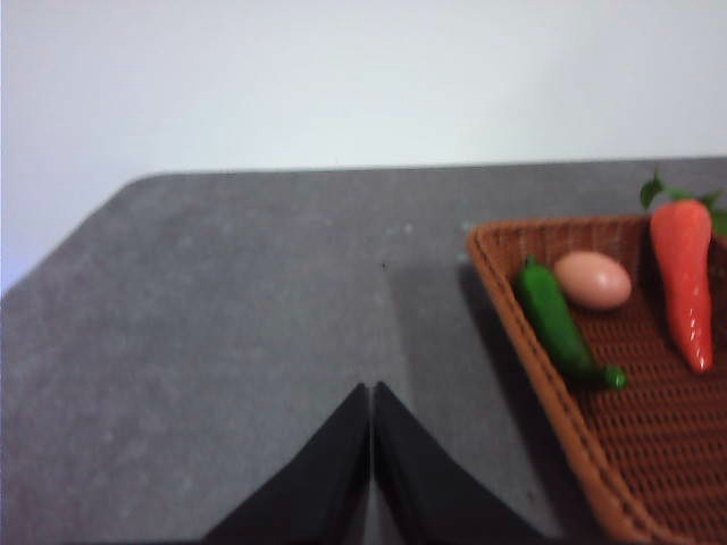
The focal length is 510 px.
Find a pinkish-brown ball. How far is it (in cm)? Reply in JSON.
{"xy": [594, 281], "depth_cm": 38.6}
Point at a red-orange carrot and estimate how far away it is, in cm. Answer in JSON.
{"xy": [683, 278], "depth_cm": 36.8}
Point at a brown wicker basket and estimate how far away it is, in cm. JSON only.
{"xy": [534, 374], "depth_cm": 27.6}
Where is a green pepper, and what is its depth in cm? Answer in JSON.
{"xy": [556, 319], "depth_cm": 35.7}
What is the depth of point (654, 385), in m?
0.336
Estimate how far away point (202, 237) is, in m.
0.569
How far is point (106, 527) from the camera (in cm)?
27.5
